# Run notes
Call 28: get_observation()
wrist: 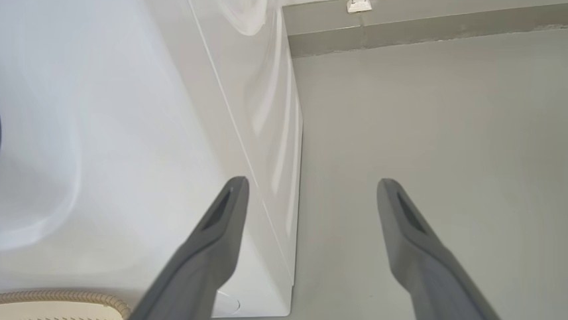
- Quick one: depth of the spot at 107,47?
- 6.5 inches
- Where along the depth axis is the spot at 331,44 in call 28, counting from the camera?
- 36.0 inches
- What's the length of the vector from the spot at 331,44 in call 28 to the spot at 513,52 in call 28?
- 18.9 inches
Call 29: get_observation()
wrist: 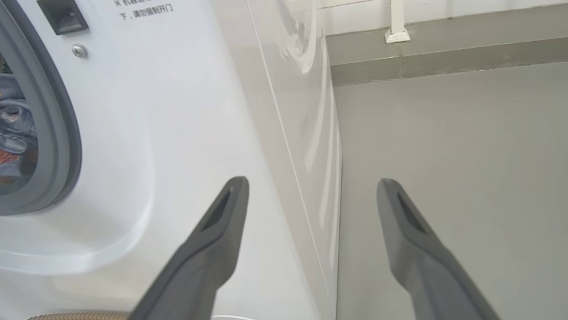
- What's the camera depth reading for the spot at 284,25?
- 10.6 inches
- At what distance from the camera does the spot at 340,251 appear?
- 21.0 inches
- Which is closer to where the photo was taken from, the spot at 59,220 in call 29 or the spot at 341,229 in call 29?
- The spot at 59,220 in call 29
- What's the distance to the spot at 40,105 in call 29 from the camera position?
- 8.9 inches
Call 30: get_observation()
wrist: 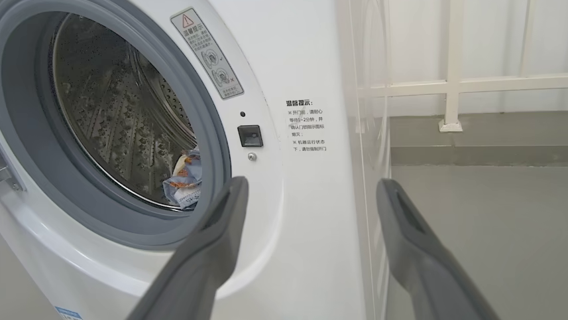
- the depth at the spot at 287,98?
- 10.0 inches
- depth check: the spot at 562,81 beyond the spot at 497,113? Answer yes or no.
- No
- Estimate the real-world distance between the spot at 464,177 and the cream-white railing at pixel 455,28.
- 17.0 inches
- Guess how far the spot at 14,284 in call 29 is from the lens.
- 15.7 inches
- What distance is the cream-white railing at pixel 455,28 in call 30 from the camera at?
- 32.4 inches
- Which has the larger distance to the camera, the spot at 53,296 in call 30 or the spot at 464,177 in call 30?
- The spot at 464,177 in call 30
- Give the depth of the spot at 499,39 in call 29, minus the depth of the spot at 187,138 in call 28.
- 24.2 inches
